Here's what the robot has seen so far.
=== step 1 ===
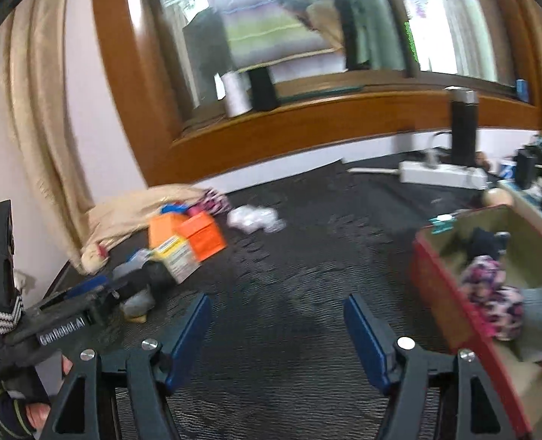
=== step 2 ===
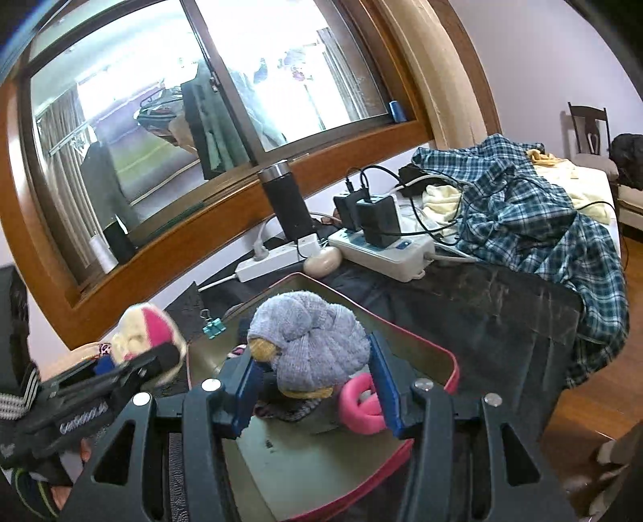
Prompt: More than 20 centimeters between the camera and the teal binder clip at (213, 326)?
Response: yes

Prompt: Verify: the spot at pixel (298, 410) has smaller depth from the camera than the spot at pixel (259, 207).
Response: yes

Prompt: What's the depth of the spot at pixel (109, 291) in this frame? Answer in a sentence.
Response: I'd estimate 47.8 centimeters.

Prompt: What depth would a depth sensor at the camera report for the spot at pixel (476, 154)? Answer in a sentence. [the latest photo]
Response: That's 62.3 centimeters.

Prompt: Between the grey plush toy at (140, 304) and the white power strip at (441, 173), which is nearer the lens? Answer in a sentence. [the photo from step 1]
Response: The grey plush toy is closest.

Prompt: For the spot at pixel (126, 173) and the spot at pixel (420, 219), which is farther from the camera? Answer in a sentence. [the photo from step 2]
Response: The farther one is the spot at pixel (126, 173).

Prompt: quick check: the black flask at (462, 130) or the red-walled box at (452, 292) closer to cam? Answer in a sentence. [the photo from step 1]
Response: It's the red-walled box.

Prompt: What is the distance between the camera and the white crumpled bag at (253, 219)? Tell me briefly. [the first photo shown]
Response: Estimated at 36.9 centimeters.

